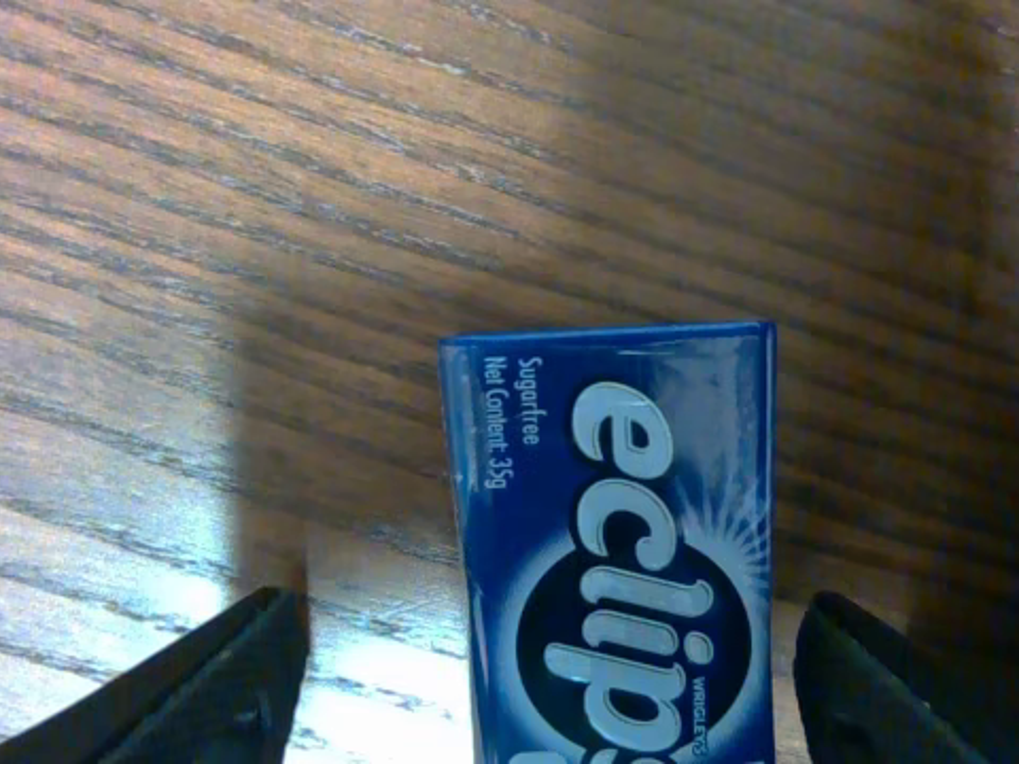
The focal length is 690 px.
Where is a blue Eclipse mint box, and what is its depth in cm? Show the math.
Pixel: (612, 421)
Edge pixels: (461, 543), (769, 543)
Span in the image = 769 − 461 = 308 px
True span ≈ 3.5 cm
Depth = focal length × true span / span in the image = 690 × 3.5 / 308 = 7.8 cm
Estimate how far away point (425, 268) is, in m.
0.095
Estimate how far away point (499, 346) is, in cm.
7.5
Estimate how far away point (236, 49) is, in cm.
8.9
